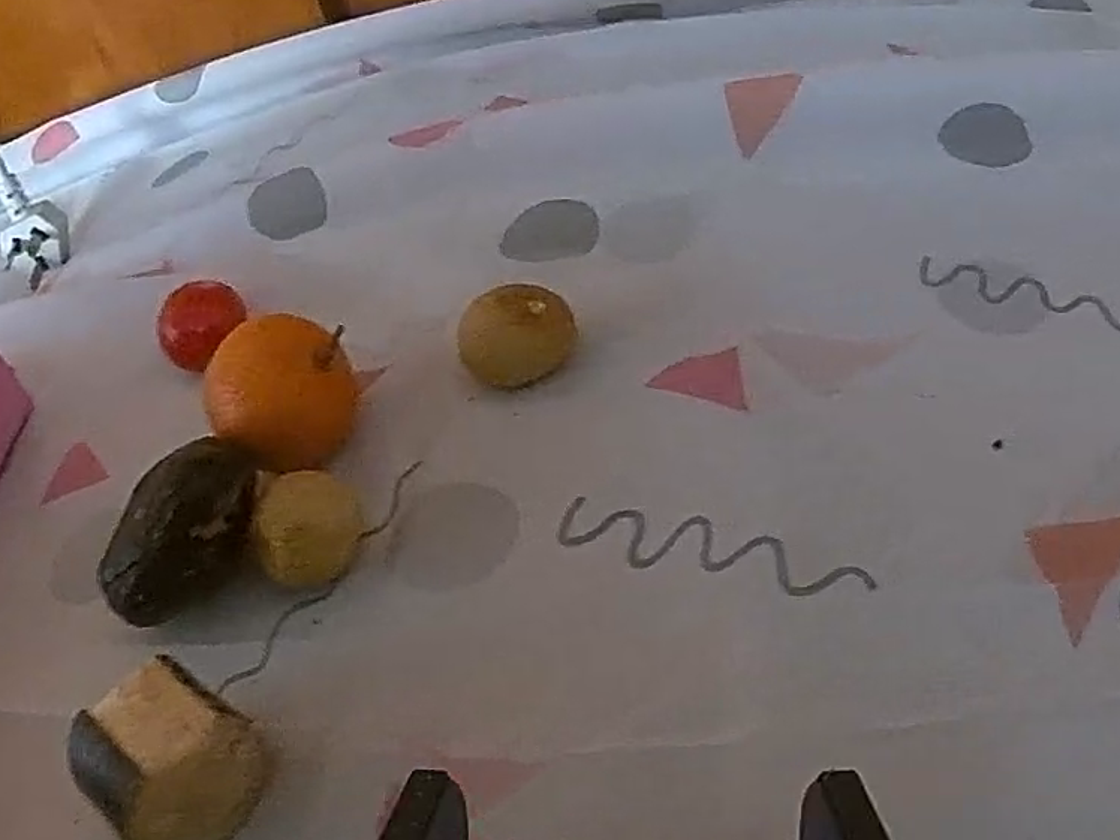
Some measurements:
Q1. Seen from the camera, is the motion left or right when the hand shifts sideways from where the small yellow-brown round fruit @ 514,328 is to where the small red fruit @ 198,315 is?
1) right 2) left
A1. 2

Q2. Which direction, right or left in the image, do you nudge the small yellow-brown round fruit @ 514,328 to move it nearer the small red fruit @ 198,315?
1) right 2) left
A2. 2

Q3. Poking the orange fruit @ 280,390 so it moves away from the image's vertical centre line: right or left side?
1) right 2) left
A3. 1

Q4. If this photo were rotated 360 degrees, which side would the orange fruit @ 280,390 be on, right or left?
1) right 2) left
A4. 2

